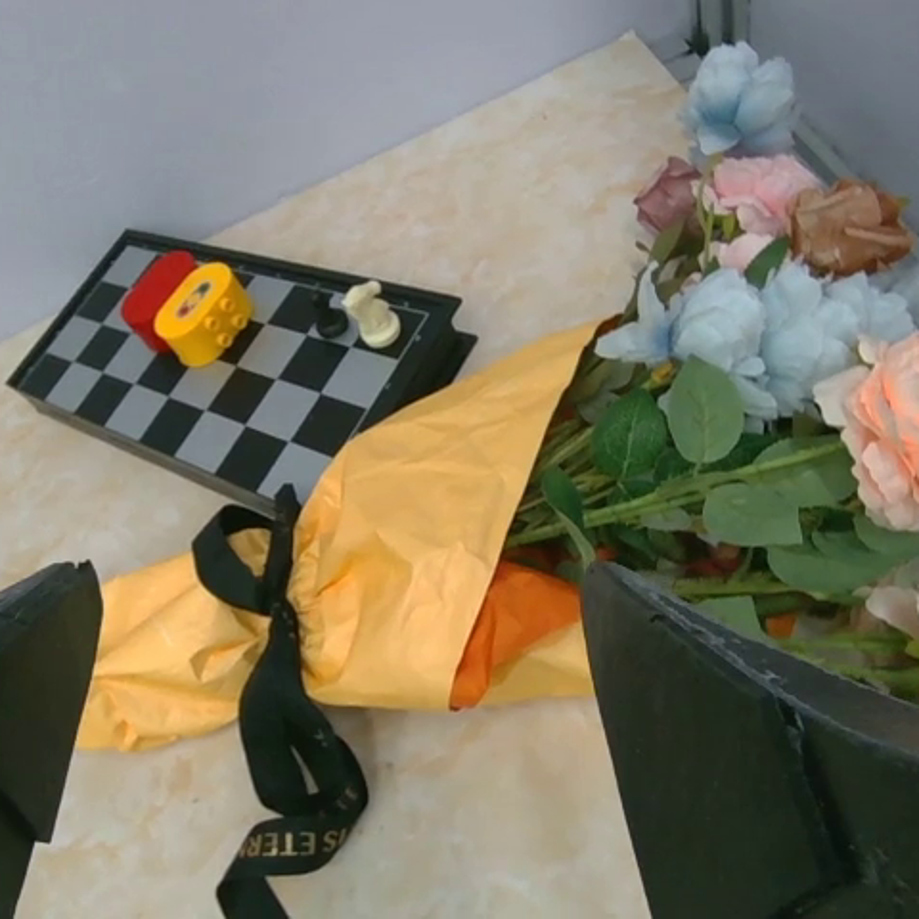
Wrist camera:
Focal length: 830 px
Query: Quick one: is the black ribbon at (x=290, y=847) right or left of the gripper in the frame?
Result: left
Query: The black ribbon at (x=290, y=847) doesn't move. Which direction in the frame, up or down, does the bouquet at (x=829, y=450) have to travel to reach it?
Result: down
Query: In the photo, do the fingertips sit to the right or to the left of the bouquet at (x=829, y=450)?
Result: left
